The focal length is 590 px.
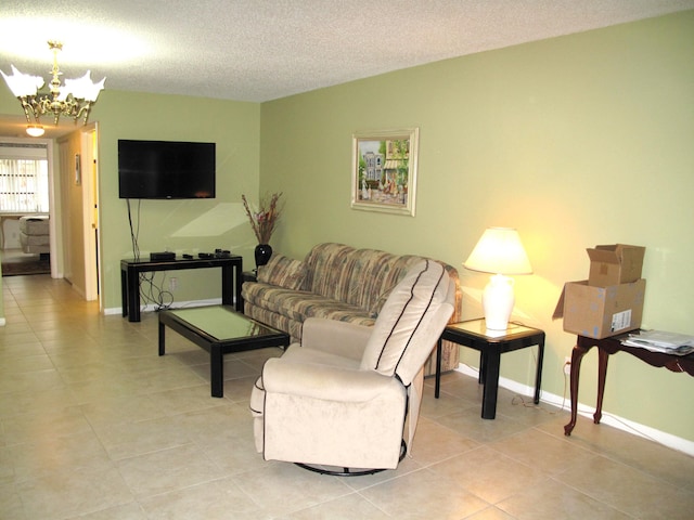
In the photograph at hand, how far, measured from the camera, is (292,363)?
2.91 meters

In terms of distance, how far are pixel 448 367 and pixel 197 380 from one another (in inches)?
74.8

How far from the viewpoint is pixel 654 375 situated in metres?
3.46

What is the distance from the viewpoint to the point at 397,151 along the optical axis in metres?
5.07

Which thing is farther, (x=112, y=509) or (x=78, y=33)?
(x=78, y=33)

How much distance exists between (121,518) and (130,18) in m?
2.72

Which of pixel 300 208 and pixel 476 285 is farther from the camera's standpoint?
pixel 300 208

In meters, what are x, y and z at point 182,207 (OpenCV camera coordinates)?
(-1.87, -0.60, 6.74)

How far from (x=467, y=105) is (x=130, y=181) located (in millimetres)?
3654

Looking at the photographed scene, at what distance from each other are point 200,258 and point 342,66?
2.78m

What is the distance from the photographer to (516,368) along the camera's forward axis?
4273 mm

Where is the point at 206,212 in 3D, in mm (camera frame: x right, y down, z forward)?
(-1632, -548, 6891)

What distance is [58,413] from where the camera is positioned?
3682 millimetres

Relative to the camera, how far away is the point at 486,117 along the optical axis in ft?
14.0

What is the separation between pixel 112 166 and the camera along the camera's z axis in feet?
20.6

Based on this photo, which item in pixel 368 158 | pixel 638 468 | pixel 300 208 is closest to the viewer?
pixel 638 468

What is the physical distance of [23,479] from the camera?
286 centimetres

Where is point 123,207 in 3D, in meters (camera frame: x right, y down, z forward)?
(-2.42, -0.57, 6.40)

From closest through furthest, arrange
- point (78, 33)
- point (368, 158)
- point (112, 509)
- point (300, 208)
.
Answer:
point (112, 509) < point (78, 33) < point (368, 158) < point (300, 208)

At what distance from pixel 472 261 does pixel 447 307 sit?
3.74 feet

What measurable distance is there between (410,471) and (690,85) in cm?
253

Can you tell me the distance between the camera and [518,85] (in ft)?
13.3

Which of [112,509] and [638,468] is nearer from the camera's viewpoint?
[112,509]
